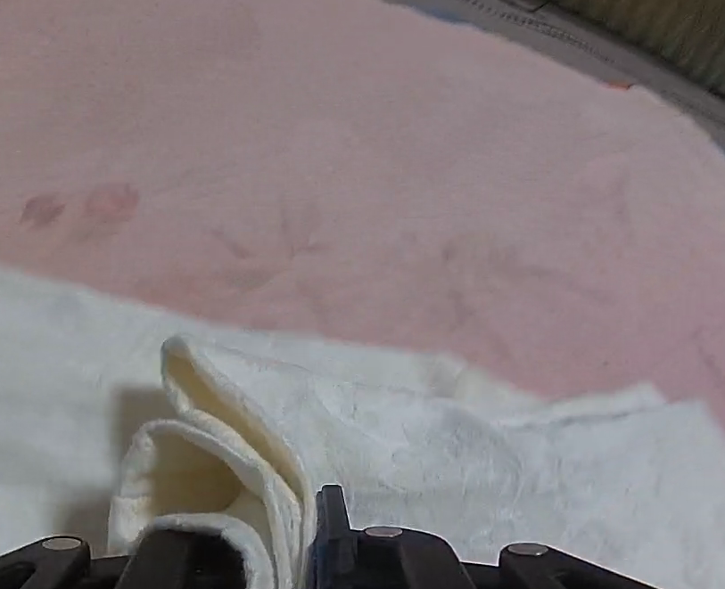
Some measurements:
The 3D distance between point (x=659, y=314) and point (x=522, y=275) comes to 11 cm.
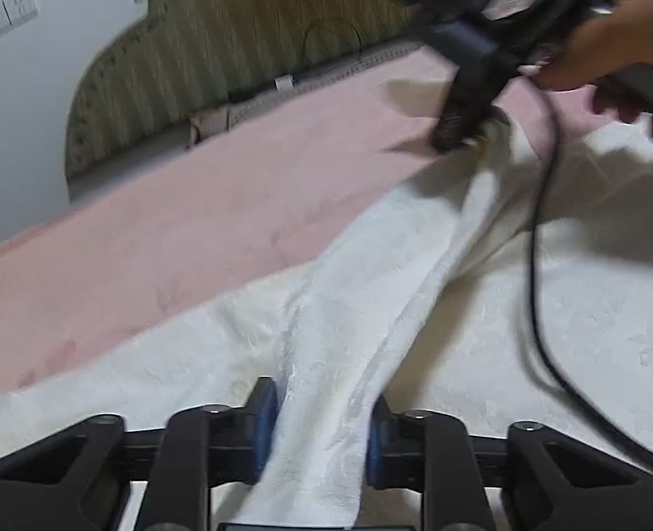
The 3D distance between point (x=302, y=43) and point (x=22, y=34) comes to 84 cm.
